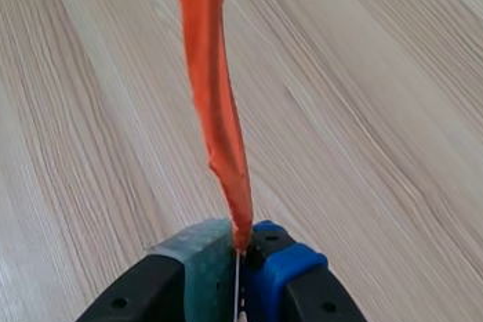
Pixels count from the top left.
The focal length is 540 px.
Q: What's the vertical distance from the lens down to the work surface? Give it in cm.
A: 37.3 centimetres
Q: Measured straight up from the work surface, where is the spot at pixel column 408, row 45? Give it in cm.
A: 0.0 centimetres
